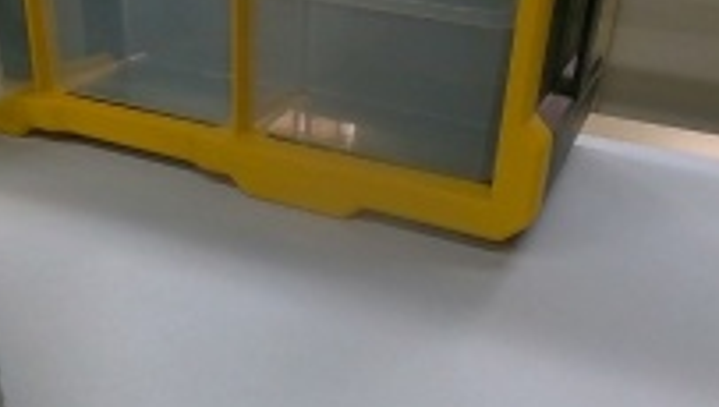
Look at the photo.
Which of these is closer to the viewer: the spot at pixel 19,391 or the spot at pixel 618,242?
Answer: The spot at pixel 19,391
I wonder if the spot at pixel 309,136 is further away from the camera than the spot at pixel 564,327. True or false?
Answer: True
Out of the spot at pixel 625,161 and the spot at pixel 423,40, which one is the farther away?
Answer: The spot at pixel 625,161
